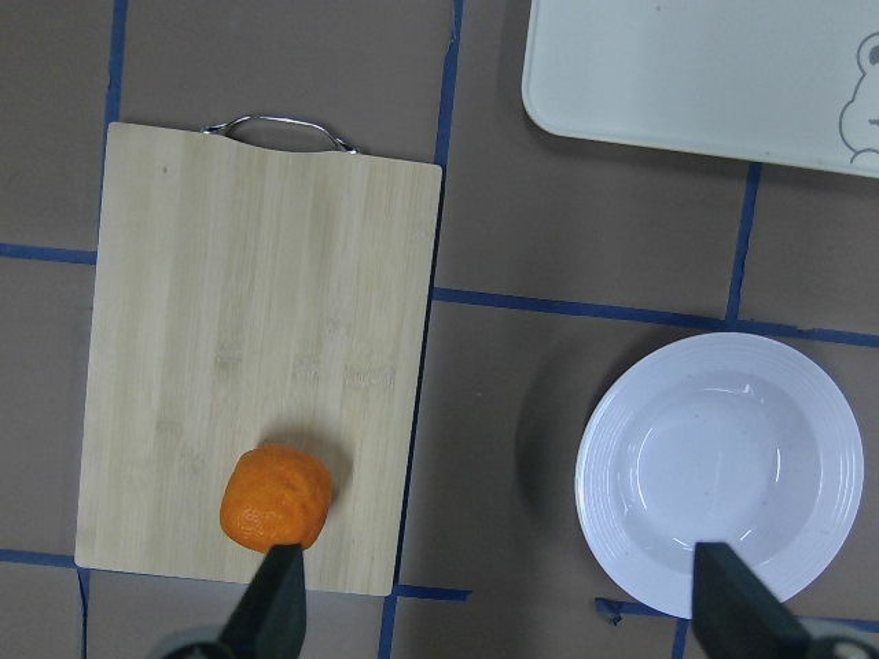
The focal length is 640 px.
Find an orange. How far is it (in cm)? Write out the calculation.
Pixel: (279, 488)
Edges: (259, 551), (293, 449)
Size in pixels = sqrt((293 - 259)^2 + (551 - 449)^2) = 108 px
Actual size ≈ 7.0 cm
Depth = focal length * actual size / size in pixels = 640 * 7.0 / 108 = 41.5 cm
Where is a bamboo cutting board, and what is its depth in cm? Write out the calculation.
Pixel: (264, 278)
Edges: (90, 344), (417, 378)
Size in pixels = sqrt((417 - 90)^2 + (378 - 344)^2) = 329 px
Actual size ≈ 24.3 cm
Depth = focal length * actual size / size in pixels = 640 * 24.3 / 329 = 47.3 cm
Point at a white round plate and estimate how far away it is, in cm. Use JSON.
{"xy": [724, 438], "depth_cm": 50.9}
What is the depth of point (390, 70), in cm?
47.2
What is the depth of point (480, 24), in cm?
47.1
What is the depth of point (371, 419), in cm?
48.5
